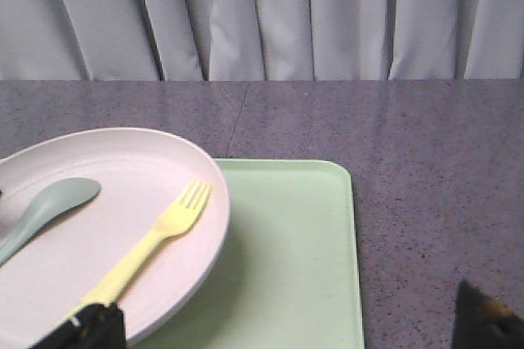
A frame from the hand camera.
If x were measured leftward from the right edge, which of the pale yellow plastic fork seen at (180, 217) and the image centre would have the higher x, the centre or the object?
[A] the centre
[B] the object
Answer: B
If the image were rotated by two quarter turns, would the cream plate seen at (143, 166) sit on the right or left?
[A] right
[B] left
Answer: A
